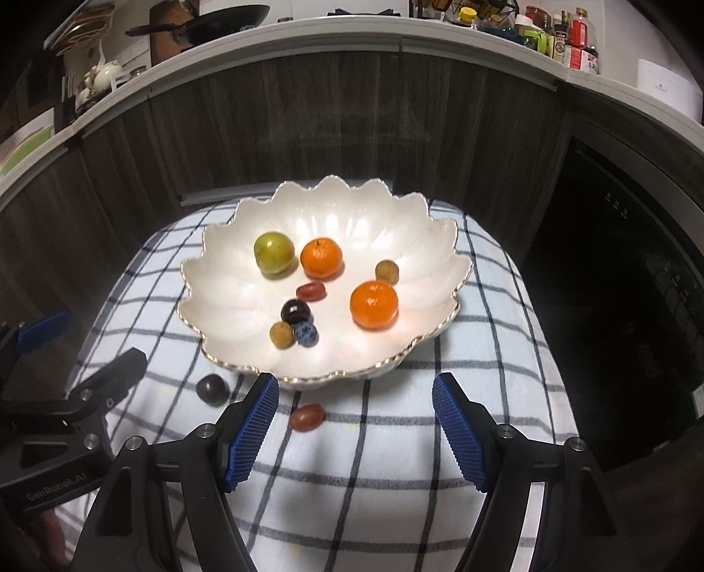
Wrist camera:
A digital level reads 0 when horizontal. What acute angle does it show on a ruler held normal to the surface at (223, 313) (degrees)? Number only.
44
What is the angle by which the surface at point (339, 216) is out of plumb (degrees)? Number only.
43
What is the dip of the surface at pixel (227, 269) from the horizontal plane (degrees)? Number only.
51
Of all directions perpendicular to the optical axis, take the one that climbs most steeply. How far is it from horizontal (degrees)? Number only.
44
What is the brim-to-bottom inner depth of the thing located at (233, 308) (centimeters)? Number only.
6
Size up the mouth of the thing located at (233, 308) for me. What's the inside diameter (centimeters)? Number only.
27
